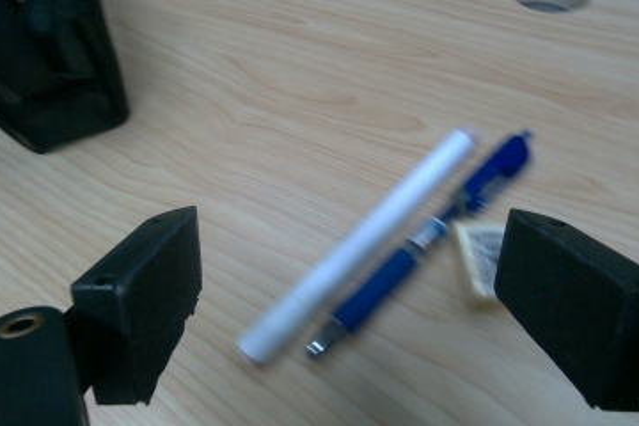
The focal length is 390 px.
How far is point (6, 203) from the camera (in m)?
0.20
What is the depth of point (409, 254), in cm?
14.9
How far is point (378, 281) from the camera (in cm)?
14.6
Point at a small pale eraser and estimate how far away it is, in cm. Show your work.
Pixel: (478, 235)
Edges: (478, 222), (478, 302)
Apparent size = 302 - 222 = 80 px
True size ≈ 3.1 cm
Distance from the camera = focal length * true size / apparent size = 390 * 3.1 / 80 = 15.1 cm
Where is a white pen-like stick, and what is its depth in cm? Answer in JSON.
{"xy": [265, 339], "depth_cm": 14.0}
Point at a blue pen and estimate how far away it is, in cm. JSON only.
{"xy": [504, 164], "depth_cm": 17.3}
